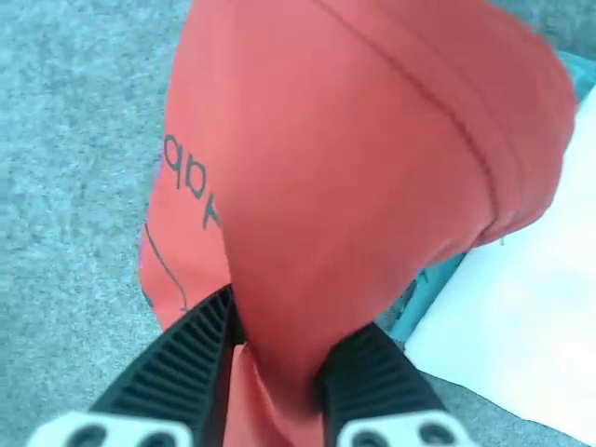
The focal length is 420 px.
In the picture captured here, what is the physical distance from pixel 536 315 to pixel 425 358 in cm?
6.0

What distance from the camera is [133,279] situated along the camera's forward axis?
253mm

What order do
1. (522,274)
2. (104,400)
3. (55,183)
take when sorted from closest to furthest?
(104,400)
(522,274)
(55,183)

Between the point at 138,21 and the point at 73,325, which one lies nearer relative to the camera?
the point at 138,21

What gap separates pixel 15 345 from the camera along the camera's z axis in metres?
0.264

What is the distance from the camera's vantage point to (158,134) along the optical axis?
0.237 metres

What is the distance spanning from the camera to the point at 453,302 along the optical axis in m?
0.216

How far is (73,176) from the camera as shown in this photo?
0.795 ft

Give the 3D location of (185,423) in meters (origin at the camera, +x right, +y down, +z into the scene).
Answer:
(-0.023, 0.037, 0.079)

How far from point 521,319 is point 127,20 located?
0.259 metres

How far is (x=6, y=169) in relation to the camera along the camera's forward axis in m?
0.243

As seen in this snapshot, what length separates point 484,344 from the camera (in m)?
0.219

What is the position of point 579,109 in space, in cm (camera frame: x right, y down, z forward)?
(11.9, -5.0, 18.4)

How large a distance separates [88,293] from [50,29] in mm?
151

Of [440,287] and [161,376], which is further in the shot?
[440,287]

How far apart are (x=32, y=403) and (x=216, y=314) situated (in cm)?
24.0

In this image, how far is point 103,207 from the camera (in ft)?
0.804
